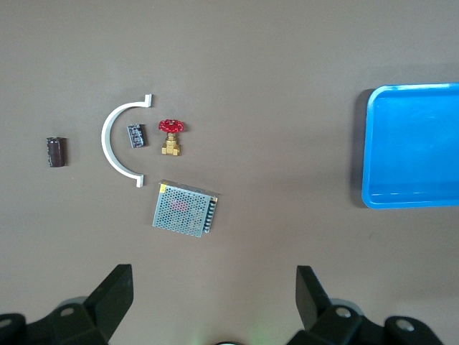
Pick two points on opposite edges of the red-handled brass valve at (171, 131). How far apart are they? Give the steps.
Actual span: about 7.2 cm
Edge pixels: (171, 119), (171, 154)
Apparent span = 154 - 119 = 35 px
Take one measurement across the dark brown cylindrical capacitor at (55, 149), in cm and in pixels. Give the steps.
Actual span: about 6.3 cm
Edge pixels: (55, 137), (56, 166)
Apparent span = sqrt((56 - 55)^2 + (166 - 137)^2) = 29 px
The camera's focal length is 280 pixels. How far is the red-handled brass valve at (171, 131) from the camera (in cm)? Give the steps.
Depth = focal length * actual span / apparent span = 280 * 7.2 / 35 = 57.6 cm
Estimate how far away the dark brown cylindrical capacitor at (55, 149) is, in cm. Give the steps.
Depth = focal length * actual span / apparent span = 280 * 6.3 / 29 = 60.8 cm
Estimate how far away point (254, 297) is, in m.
0.69
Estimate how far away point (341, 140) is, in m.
0.61
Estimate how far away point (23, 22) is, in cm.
55.4
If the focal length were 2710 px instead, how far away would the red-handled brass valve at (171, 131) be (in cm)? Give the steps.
Depth = focal length * actual span / apparent span = 2710 * 7.2 / 35 = 557.5 cm
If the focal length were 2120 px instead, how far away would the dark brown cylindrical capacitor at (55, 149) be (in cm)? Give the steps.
Depth = focal length * actual span / apparent span = 2120 * 6.3 / 29 = 460.6 cm
